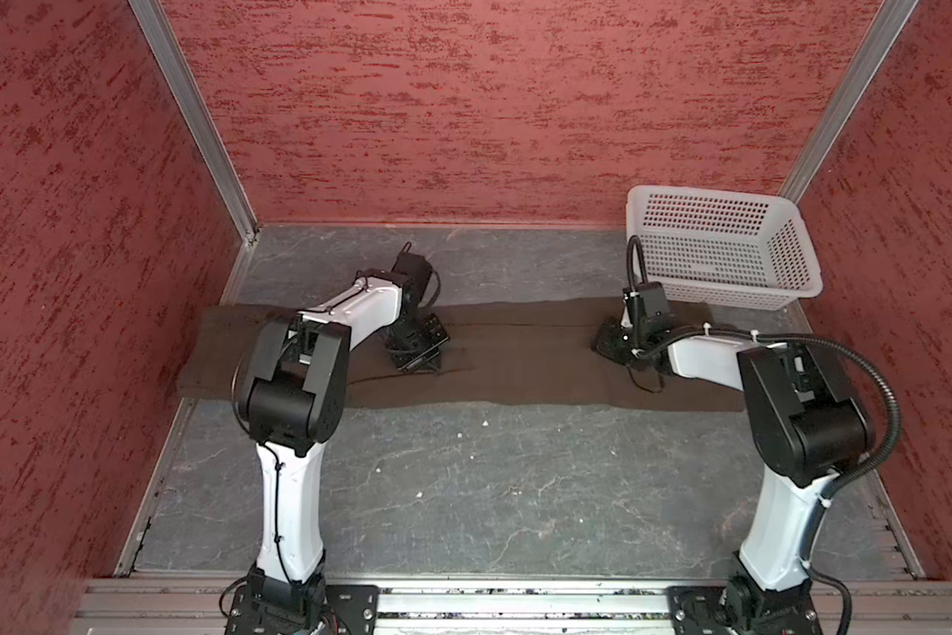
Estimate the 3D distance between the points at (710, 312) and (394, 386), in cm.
63.7
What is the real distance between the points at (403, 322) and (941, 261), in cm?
81.1
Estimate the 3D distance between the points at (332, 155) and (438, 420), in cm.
57.8
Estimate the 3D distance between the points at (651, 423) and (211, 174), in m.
0.984
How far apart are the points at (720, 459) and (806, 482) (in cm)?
39.4
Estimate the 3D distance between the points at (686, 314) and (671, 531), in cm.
42.8
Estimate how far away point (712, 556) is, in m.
0.813
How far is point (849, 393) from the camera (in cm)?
54.2
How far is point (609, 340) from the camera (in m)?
0.940
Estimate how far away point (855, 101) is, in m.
1.001
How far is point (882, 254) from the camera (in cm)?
93.1
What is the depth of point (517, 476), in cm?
88.2
